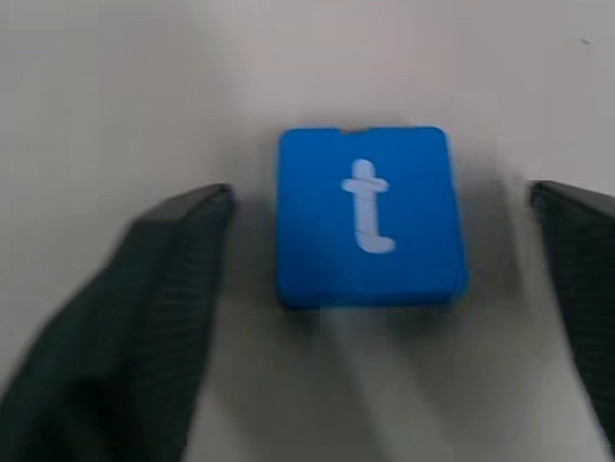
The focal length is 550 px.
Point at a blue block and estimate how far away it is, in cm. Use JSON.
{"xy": [369, 217], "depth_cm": 9.2}
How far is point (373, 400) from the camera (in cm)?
9.1
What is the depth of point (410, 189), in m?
0.095
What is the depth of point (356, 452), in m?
0.088
